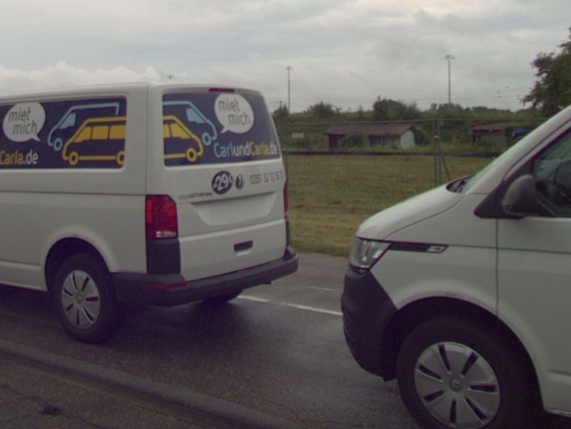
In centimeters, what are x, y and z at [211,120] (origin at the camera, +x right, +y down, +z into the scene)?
(-56, -69, 595)

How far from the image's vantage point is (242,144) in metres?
6.26

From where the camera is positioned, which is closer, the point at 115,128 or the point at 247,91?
the point at 115,128

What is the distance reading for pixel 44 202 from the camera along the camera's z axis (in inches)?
239

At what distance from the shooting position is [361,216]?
489 centimetres

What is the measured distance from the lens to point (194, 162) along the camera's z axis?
5765 mm

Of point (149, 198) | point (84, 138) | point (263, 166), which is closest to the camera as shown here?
point (149, 198)

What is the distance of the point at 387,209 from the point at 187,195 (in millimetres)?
1622

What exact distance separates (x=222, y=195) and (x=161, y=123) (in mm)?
778

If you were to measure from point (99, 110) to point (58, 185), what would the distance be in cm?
68

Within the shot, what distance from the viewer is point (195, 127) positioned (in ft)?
18.9

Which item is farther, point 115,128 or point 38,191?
point 38,191

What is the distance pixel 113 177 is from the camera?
5672 mm

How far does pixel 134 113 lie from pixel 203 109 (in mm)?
572

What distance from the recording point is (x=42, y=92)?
20.3ft

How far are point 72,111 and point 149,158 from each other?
0.92 meters

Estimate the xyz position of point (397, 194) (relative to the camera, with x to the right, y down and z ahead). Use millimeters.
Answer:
(696, -134, 5265)

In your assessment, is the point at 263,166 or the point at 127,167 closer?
the point at 127,167

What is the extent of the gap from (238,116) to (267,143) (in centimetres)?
45

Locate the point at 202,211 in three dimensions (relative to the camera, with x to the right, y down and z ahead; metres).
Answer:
(-0.61, -0.02, 5.77)

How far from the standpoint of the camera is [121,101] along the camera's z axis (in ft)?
18.9

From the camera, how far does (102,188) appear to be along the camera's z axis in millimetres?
5734

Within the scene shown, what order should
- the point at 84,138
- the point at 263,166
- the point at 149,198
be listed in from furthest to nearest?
the point at 263,166 > the point at 84,138 > the point at 149,198
